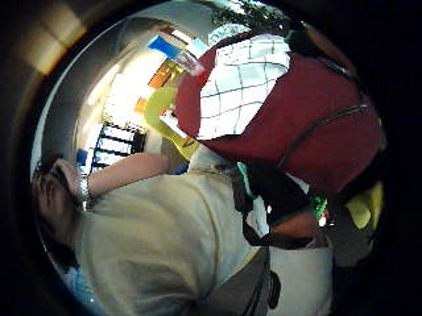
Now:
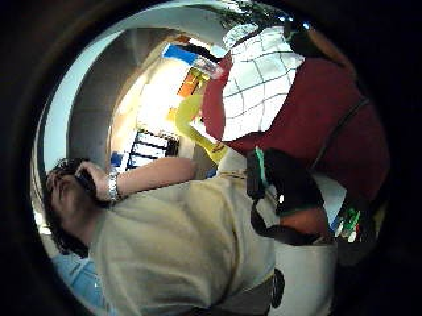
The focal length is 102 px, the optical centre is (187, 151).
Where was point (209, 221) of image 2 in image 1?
[188, 216]
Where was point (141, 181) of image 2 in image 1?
[114, 181]
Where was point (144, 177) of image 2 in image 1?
[117, 177]
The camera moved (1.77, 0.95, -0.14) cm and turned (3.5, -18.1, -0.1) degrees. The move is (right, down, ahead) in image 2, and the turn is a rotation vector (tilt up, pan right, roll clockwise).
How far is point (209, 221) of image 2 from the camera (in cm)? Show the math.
Match in image 1: (188, 216)
Lens distortion: too large to triangulate
Depth ≈ 17.6 cm
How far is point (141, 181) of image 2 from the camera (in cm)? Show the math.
Match in image 1: (114, 181)
Lens distortion: too large to triangulate
Depth ≈ 25.9 cm
